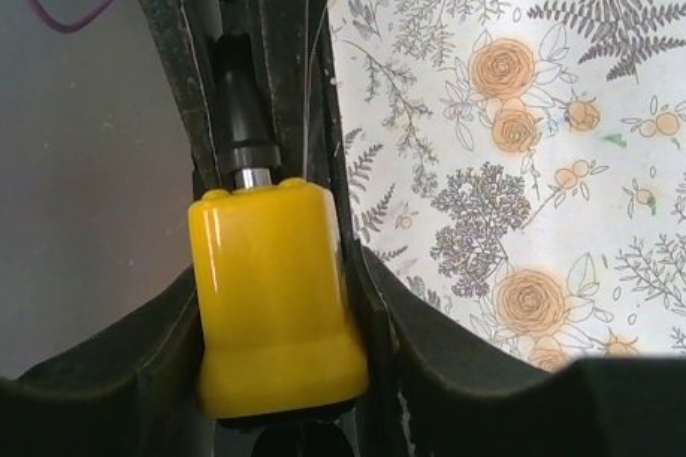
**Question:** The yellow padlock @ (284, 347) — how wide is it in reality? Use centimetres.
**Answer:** 2.3

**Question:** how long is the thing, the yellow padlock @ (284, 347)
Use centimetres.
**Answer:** 3.5

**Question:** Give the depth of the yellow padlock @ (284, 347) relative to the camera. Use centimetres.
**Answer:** 9.0

